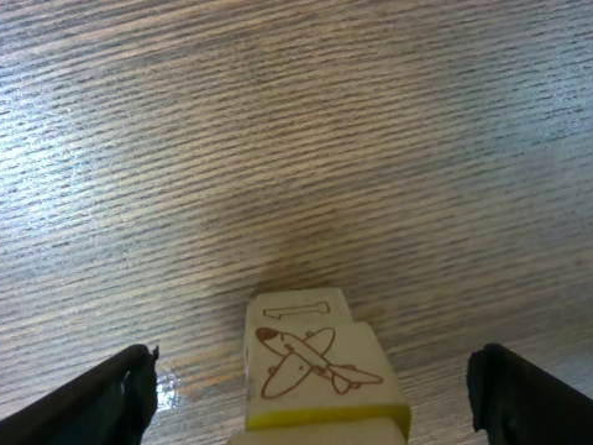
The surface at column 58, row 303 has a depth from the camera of 12.4 cm.
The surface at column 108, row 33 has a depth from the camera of 10.8 cm.
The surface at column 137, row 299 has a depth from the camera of 12.6 cm.
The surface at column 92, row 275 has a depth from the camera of 12.3 cm.
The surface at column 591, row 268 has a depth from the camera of 13.6 cm.
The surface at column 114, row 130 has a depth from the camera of 11.4 cm.
